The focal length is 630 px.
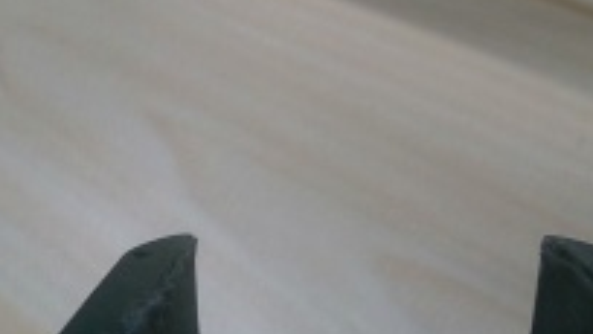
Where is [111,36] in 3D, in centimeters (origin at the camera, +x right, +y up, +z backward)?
(-6.4, 4.5, -22.5)

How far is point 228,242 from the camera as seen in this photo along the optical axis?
171mm

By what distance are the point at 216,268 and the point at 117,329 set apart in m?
0.098

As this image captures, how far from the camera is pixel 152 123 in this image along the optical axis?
199 millimetres

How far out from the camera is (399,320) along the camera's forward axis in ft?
0.505

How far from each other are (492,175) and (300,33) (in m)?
0.082

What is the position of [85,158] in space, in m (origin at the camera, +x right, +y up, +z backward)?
(-0.063, 0.002, -0.192)

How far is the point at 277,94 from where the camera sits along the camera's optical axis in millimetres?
203

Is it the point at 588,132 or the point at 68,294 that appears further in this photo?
the point at 588,132

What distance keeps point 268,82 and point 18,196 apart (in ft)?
0.272

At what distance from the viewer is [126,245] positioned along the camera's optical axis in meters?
0.173

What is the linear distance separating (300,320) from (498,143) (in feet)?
0.260

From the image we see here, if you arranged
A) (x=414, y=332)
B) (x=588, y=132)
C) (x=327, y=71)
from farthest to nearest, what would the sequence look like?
(x=327, y=71) > (x=588, y=132) > (x=414, y=332)

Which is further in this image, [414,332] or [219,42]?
[219,42]

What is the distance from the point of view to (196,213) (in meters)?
0.177

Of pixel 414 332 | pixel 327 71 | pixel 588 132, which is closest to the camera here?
pixel 414 332

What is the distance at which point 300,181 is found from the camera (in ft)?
0.596

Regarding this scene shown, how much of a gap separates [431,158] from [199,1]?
10.4 centimetres

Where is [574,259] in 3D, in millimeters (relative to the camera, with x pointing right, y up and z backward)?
(37, -12, -82)

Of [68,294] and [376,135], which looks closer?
[68,294]

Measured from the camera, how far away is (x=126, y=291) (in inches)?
3.06

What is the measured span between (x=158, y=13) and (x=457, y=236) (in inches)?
5.22

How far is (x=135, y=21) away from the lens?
22.8 cm
